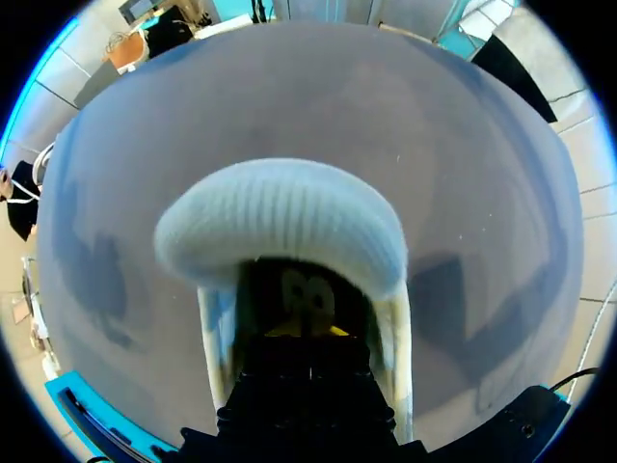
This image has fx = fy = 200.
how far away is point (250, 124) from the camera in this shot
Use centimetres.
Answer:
approx. 14.9 centimetres
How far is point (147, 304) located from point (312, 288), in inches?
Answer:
approx. 6.4 inches
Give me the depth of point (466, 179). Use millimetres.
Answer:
approx. 142 millimetres
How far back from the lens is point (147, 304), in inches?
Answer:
approx. 5.5 inches
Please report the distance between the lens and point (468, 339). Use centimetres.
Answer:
approx. 13.1 centimetres
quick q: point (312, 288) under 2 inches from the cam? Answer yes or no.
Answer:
no
